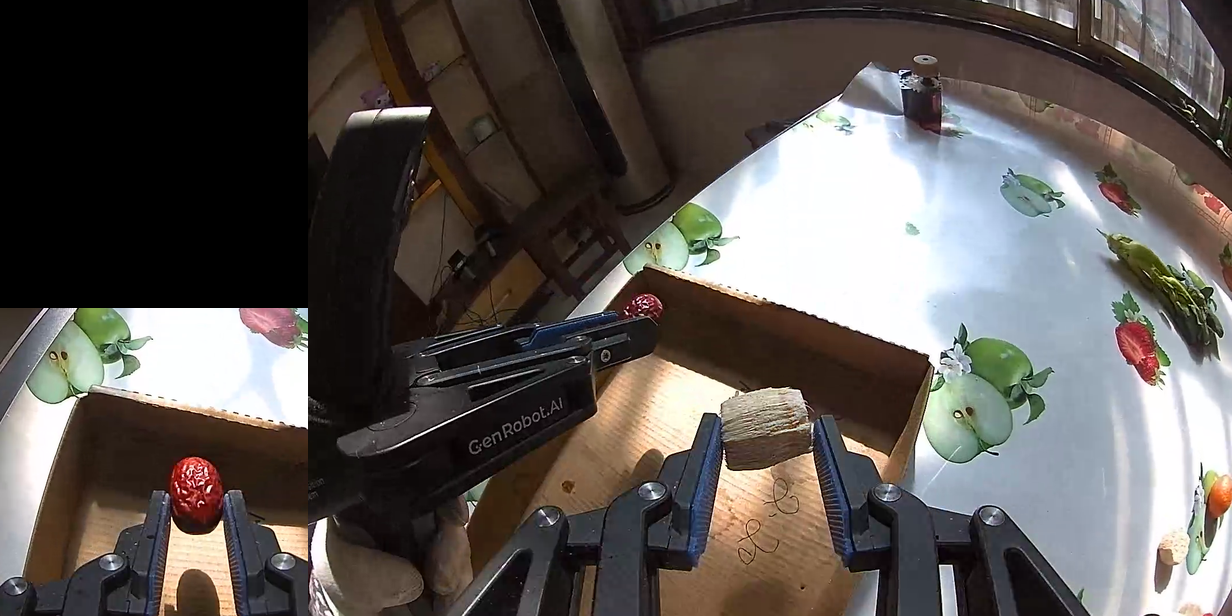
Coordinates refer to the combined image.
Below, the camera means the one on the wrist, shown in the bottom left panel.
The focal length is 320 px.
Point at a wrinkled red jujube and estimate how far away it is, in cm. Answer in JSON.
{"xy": [196, 493], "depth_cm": 11.9}
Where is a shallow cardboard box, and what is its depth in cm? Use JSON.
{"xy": [251, 425], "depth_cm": 16.7}
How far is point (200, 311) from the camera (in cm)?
25.7
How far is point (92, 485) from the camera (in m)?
0.160
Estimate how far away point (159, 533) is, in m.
0.091
